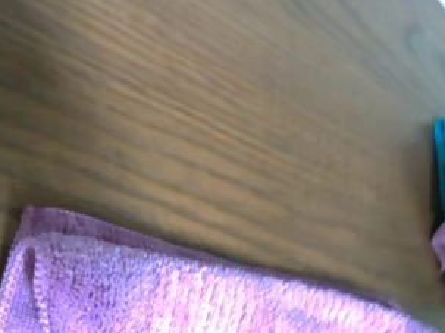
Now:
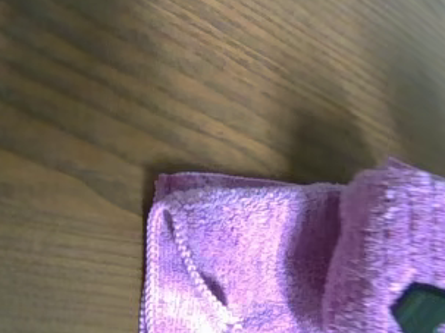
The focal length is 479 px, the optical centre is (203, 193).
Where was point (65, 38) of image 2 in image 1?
out of view
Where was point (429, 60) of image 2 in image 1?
[304, 74]
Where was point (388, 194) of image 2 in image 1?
moved
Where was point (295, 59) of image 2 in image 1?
[153, 74]
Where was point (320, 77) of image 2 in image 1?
[184, 92]
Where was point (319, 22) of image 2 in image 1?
[180, 35]
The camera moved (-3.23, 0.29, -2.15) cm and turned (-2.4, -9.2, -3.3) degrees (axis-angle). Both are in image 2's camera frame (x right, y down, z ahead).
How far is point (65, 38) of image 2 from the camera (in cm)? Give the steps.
Match in image 1: out of view, so can't triangulate
Estimated depth ~ 17.9 cm
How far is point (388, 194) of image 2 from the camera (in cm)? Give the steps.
Match in image 1: it moved, so can't triangulate
Estimated depth ~ 16.5 cm
